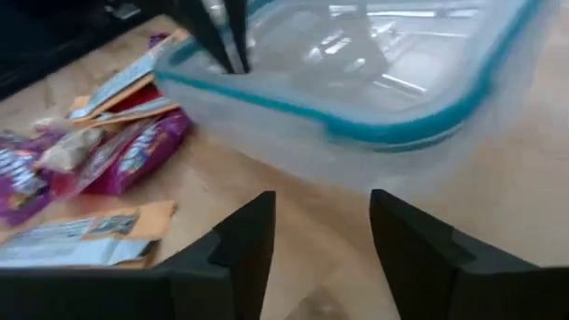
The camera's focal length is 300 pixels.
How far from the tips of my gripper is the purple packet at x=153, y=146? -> 151 mm
